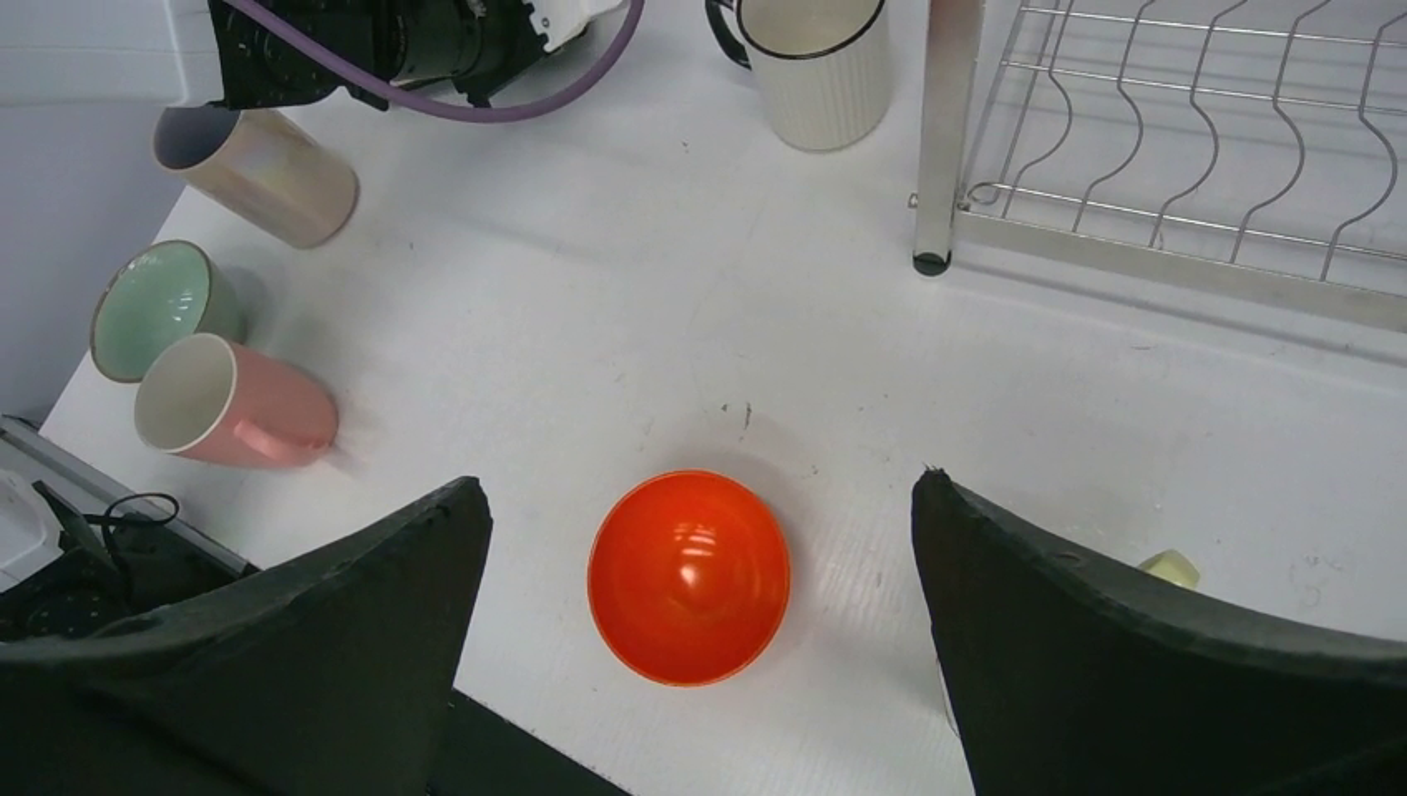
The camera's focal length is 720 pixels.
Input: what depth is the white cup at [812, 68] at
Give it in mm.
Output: Roughly 417 millimeters.
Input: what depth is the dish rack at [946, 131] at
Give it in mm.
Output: Roughly 329 millimeters.
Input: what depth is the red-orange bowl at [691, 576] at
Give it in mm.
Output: Roughly 415 millimeters.
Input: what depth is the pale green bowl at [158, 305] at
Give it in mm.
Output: Roughly 585 millimeters.
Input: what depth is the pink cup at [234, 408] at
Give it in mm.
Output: Roughly 449 millimeters.
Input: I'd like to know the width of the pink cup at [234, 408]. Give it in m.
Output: 0.077 meters or so.
